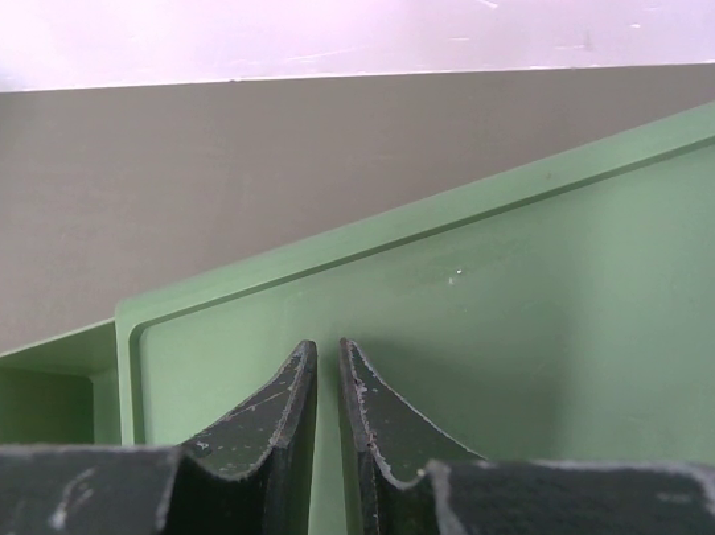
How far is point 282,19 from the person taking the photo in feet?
1.33

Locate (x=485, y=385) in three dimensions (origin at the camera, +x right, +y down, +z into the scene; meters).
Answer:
(0.033, 0.030, 0.134)

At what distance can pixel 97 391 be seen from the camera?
15.42 inches

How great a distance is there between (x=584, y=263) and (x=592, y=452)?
48 millimetres

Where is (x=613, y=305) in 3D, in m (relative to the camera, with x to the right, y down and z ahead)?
(0.063, 0.010, 0.129)

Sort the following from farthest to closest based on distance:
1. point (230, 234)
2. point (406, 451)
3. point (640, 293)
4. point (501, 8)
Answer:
1. point (230, 234)
2. point (501, 8)
3. point (640, 293)
4. point (406, 451)

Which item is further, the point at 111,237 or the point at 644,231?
the point at 111,237

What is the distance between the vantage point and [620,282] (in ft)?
0.42

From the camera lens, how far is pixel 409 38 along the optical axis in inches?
15.62

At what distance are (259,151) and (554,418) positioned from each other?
365 mm

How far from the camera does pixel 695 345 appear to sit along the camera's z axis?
0.12m

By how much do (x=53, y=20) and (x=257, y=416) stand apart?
1.727 feet

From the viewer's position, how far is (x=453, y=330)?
0.14 meters

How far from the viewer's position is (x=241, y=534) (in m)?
0.05

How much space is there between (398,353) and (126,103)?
47.4 centimetres

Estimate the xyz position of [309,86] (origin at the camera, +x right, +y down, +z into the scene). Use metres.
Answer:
(-0.041, -0.156, 0.448)

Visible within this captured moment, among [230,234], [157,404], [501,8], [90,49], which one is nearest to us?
[157,404]

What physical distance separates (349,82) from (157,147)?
0.19m

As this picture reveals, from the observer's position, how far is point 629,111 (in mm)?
365

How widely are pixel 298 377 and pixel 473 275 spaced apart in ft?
0.18

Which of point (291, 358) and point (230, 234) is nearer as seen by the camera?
point (291, 358)

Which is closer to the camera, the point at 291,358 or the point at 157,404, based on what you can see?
the point at 291,358

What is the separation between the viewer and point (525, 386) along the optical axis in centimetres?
13.1
